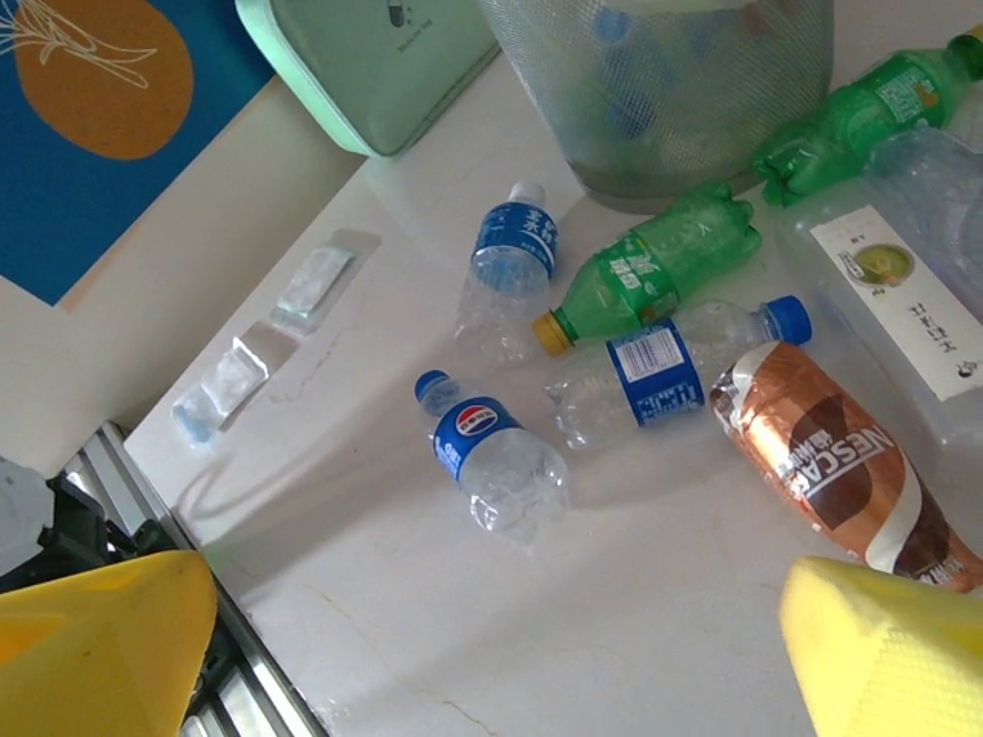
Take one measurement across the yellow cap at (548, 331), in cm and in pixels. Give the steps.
True span ≈ 3.0 cm
Edges: (539, 316), (562, 353)
Apparent span = sqrt((562 - 539)^2 + (353 - 316)^2) = 44 px
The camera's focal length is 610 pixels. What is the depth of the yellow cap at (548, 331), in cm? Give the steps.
Distance = focal length * true span / apparent span = 610 * 3.0 / 44 = 41.6 cm
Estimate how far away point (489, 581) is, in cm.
37.7
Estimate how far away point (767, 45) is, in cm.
36.1
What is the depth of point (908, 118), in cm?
36.5
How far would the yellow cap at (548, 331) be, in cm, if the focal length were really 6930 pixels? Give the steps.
Distance = focal length * true span / apparent span = 6930 * 3.0 / 44 = 472.5 cm
